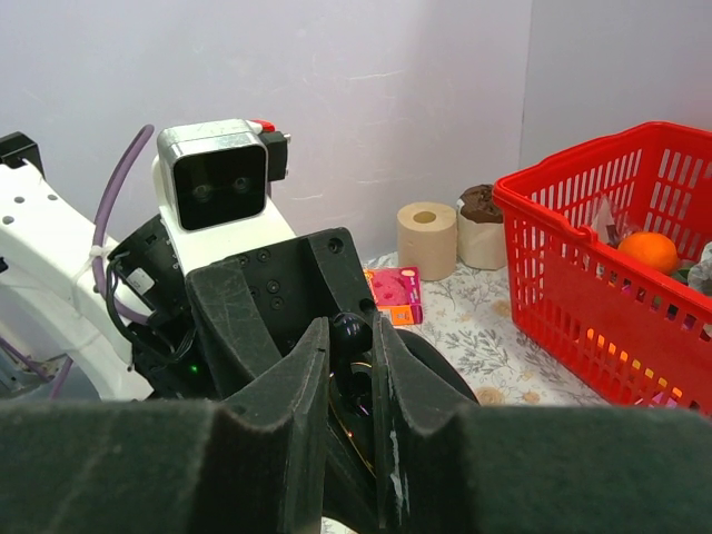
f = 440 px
Determine the distance from the surface at (482, 32) to the surface at (15, 316). A rough figure will do.
93 cm
Determine the distance from the surface at (312, 115) to the surface at (577, 115). A rough figure will do.
48 cm
Determine the distance from the surface at (185, 372) to the surface at (632, 369). A rough figure will do.
47 cm
